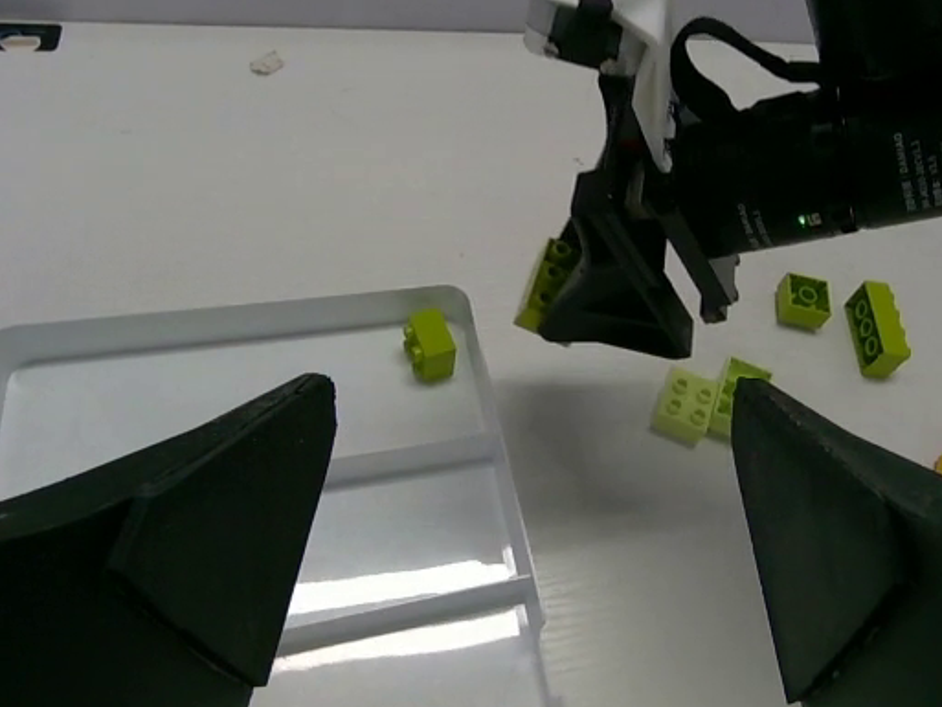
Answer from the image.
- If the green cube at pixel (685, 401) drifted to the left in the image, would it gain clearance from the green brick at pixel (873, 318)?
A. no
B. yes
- B. yes
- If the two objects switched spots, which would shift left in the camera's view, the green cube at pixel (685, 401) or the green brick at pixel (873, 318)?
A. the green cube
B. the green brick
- B. the green brick
